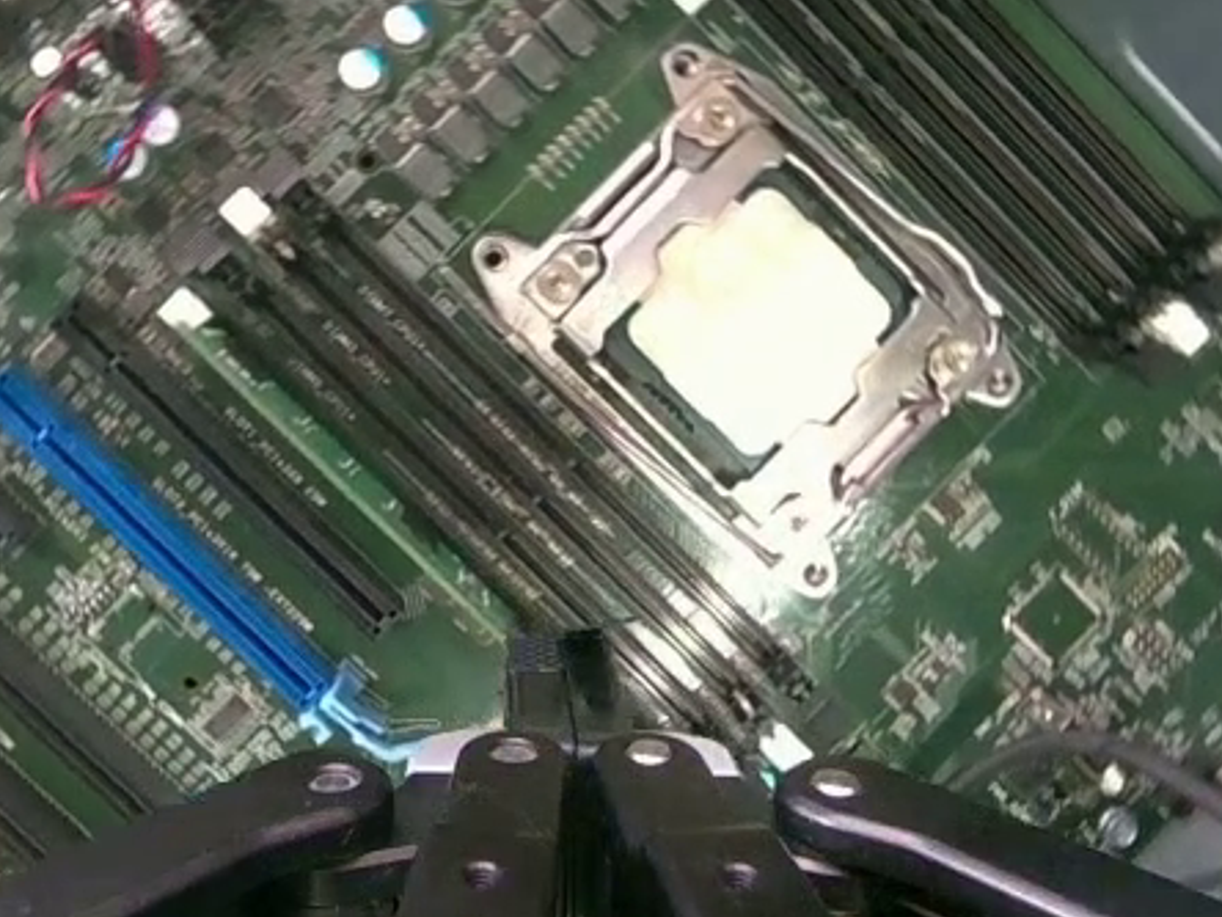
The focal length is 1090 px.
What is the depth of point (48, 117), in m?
0.22
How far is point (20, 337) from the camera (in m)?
0.22
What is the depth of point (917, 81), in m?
0.22
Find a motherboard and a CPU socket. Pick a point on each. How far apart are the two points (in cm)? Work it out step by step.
Motherboard: at (609, 229), depth ≈ 22.0 cm
CPU socket: at (744, 318), depth ≈ 21.9 cm
Difference in the image plane ≈ 3.2 cm
Depth difference = 22.0 - 21.9 = 0.1 cm
Distance = sqrt(difference in the image plane^2 + depth difference^2) = sqrt(3.2^2 + 0.1^2) = 3.2 cm
